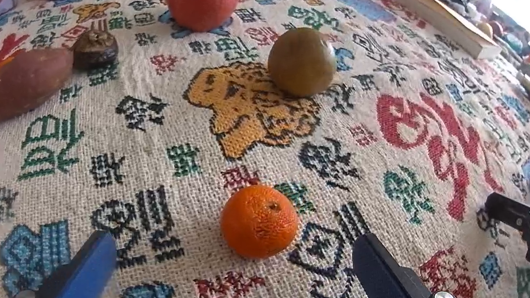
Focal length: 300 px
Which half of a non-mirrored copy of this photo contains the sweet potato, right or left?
Left
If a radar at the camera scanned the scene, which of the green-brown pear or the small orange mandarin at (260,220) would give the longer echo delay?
The green-brown pear
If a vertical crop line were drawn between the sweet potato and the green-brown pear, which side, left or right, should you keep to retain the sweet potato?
Left
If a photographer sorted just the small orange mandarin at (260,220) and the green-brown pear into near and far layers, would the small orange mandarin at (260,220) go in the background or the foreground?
The foreground
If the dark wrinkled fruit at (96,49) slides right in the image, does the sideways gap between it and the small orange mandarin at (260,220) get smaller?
Yes
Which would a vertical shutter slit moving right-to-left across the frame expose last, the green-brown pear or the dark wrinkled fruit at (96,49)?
The dark wrinkled fruit
